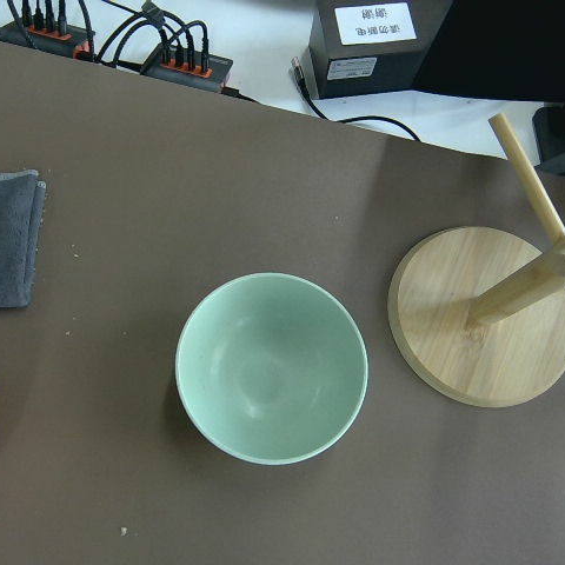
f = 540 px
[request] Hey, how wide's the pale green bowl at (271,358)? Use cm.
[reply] That'd be about 13.3cm.
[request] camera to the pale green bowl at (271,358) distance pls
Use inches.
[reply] The pale green bowl at (271,358) sits about 16.8in away.
